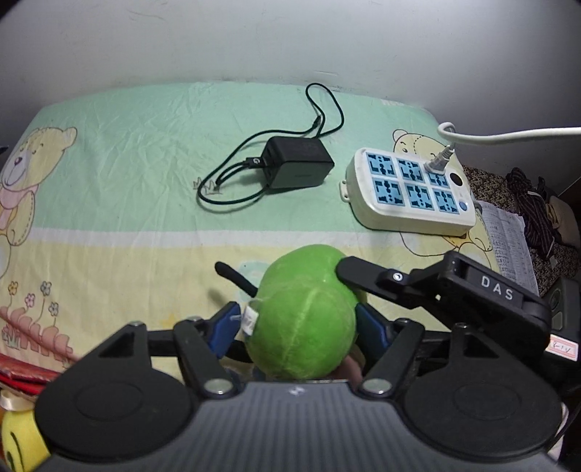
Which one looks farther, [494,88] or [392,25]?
[494,88]

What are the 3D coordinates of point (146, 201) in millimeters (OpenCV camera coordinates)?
(-158, -41, 244)

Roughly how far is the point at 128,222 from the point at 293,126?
0.761 ft

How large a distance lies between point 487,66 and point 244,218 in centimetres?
50.8

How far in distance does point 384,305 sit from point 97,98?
19.95 inches

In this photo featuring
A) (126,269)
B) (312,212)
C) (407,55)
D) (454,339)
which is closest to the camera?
(454,339)

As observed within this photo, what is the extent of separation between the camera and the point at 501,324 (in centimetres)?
10.0

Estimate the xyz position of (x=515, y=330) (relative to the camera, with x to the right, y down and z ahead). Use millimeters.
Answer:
(105, 44, 95)

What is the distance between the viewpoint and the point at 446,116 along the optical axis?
1.490 ft

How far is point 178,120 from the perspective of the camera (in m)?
0.303

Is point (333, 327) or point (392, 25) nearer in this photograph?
point (333, 327)

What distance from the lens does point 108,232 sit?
0.722 ft

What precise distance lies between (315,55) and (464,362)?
42.1cm

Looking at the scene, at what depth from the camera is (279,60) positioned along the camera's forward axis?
1.124 feet

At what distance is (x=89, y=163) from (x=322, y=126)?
1.002ft

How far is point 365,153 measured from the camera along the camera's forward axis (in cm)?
28.9

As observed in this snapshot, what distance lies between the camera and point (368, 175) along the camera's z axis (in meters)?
0.273

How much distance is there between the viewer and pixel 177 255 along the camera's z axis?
22.8 centimetres

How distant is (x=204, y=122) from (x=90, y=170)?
0.159 m

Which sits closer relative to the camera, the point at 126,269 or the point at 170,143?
the point at 126,269

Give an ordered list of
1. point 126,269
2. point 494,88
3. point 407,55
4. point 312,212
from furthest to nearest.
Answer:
point 494,88 → point 407,55 → point 312,212 → point 126,269

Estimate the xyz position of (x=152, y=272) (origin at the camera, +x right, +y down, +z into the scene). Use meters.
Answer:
(-0.132, 0.028, 0.216)

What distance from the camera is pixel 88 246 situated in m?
0.208
